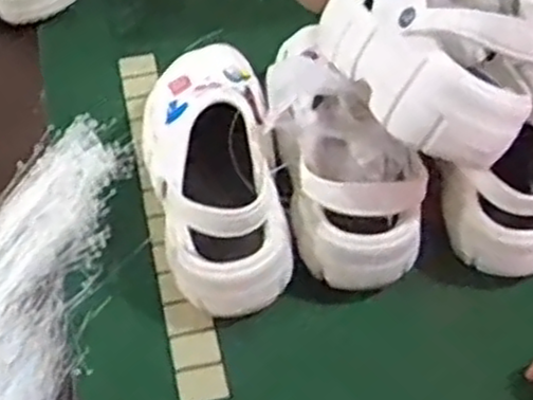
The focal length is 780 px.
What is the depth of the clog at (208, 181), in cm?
68.3
